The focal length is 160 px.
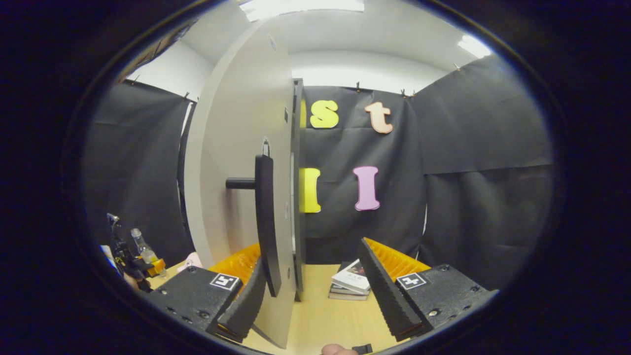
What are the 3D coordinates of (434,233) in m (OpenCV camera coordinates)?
(0.601, 0.302, 0.601)

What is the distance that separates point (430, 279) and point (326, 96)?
0.944 m

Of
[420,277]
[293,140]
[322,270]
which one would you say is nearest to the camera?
[420,277]

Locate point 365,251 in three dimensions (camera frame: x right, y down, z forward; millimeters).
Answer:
(43, 70, 123)

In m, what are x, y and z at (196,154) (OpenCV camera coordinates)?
(-0.081, -0.021, 0.082)

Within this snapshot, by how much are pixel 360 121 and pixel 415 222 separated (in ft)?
2.192

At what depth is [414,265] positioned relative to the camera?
83 millimetres

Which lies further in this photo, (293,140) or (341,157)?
(341,157)

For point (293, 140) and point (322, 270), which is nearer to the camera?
point (293, 140)

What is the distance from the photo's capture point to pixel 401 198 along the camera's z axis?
69.5 centimetres

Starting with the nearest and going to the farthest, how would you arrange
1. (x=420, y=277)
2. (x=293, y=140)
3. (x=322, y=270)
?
(x=420, y=277) → (x=293, y=140) → (x=322, y=270)

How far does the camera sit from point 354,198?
27.83 inches

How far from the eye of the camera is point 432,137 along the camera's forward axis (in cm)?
63.1

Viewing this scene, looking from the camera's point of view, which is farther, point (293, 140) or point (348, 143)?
point (348, 143)

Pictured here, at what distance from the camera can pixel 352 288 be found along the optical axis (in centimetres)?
42.1

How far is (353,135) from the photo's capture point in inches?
29.41

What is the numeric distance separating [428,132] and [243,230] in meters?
0.916

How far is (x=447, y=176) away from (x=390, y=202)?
32.9 centimetres

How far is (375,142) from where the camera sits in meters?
0.736

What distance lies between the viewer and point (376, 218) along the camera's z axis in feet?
2.284

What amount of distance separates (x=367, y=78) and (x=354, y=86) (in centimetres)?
14.4

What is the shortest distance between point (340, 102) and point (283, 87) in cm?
60.8

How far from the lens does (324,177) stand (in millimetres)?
726
